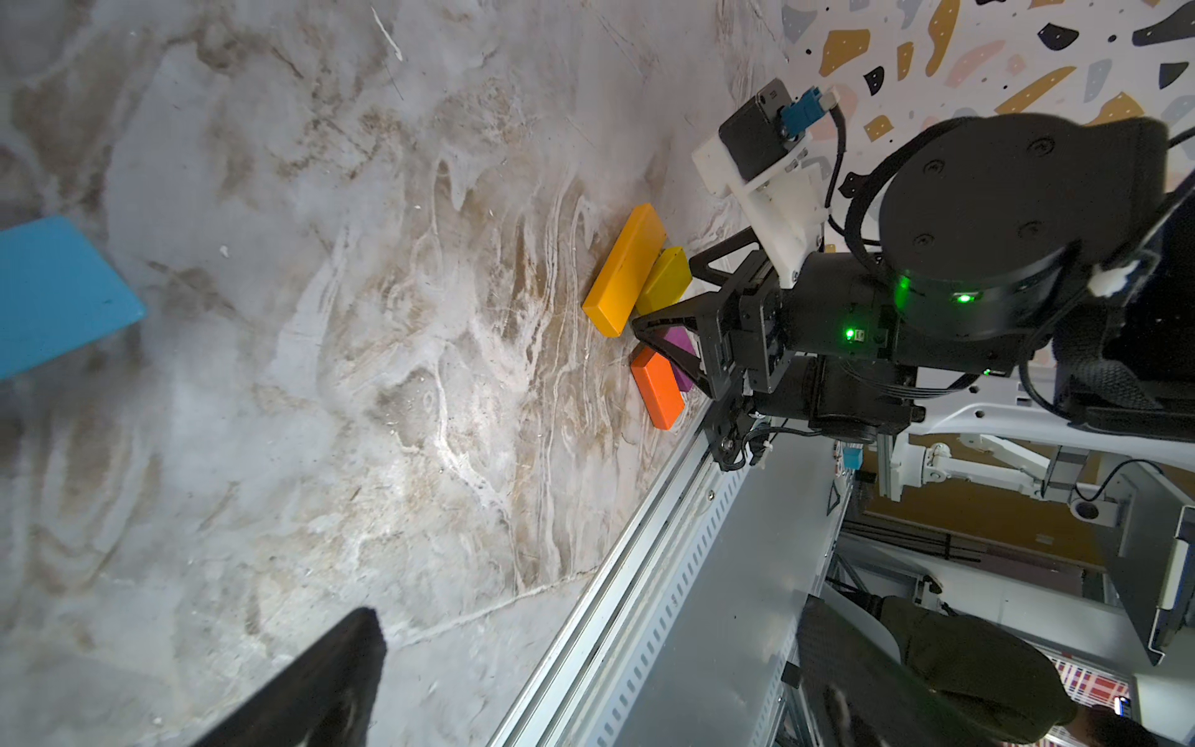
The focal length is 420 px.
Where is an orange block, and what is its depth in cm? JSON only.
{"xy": [653, 375], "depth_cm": 31.5}
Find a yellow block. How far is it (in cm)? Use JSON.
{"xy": [607, 304], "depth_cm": 27.2}
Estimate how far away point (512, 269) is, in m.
0.234
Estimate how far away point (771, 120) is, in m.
0.207
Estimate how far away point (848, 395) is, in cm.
38.2
